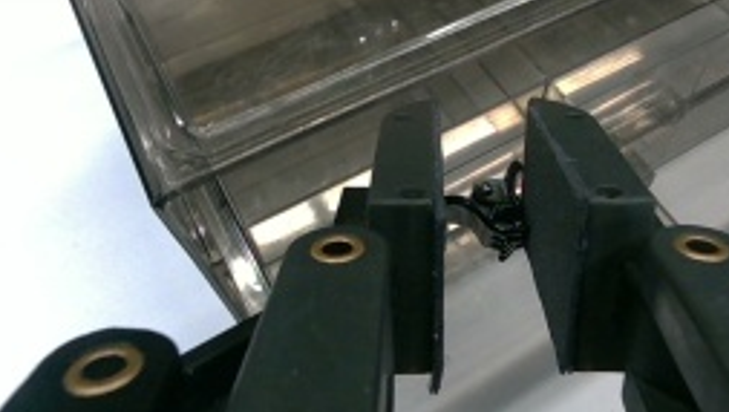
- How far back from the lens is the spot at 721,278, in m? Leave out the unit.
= 0.066
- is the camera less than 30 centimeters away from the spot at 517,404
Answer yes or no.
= Yes.
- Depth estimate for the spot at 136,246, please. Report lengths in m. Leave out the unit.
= 0.232
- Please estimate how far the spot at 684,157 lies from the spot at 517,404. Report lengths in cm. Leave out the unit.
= 11.6
